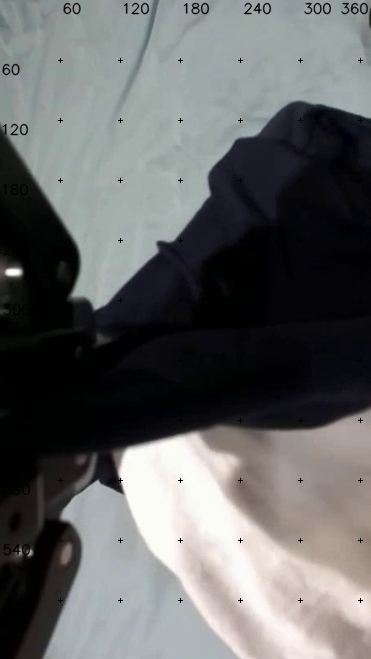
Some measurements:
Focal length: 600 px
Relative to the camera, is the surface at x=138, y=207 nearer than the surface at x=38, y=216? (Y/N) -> N
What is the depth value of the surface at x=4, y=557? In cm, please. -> 10.0
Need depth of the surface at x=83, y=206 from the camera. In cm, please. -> 82.2
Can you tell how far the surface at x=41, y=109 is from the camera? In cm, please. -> 86.6
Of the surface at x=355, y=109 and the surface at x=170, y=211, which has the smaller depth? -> surface at x=355, y=109
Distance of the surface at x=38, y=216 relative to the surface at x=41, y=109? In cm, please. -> 83.9
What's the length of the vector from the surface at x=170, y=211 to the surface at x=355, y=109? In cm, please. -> 26.0
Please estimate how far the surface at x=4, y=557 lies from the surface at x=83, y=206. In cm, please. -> 76.1
